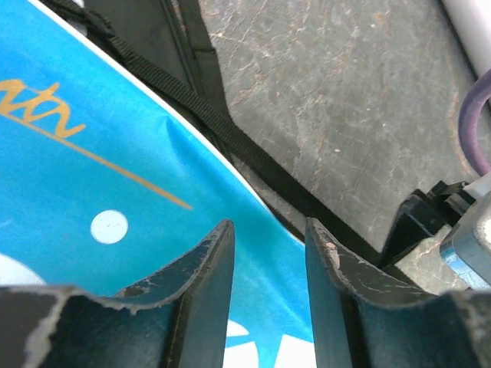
Prompt: If the gripper swept sideways toward the black strap at pixel column 156, row 78, which of its sides, right or left, would the gripper reach first, as seen from the camera?
Response: right

Prompt: Poking the black strap at pixel column 156, row 78 so it moves away from the image's vertical centre line: left or right side?
Response: right

